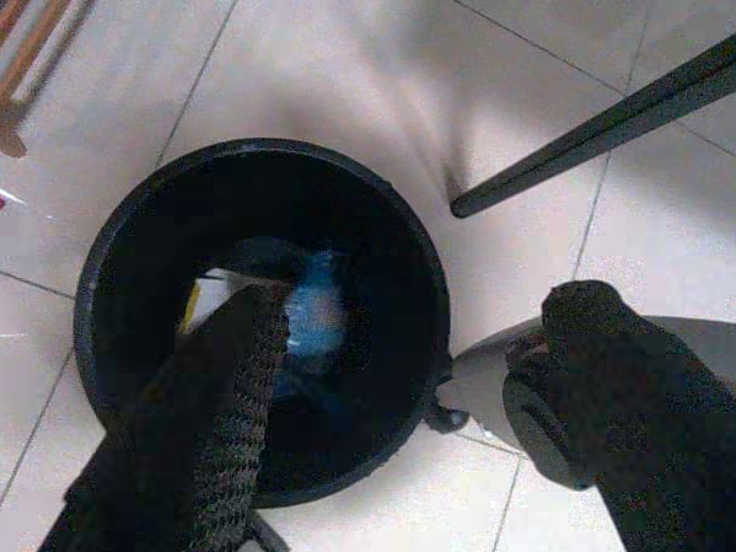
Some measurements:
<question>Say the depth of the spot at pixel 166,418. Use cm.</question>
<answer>6.3</answer>
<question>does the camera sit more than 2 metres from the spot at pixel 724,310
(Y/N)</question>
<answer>N.</answer>
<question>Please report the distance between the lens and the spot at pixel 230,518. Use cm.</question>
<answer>6.8</answer>
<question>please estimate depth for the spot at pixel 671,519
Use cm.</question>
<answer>6.0</answer>
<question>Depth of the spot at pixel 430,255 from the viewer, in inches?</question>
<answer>14.7</answer>
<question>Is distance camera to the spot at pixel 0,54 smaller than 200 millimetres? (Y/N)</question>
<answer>N.</answer>
